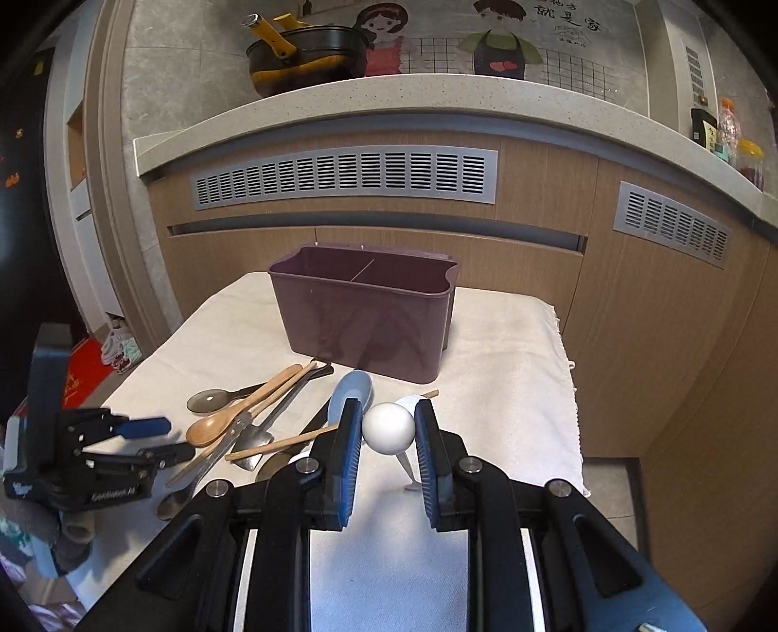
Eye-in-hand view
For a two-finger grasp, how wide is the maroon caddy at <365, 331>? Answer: 0.129m.
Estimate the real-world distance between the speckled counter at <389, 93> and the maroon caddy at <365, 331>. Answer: 0.315m.
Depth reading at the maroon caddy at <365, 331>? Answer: 0.280m.
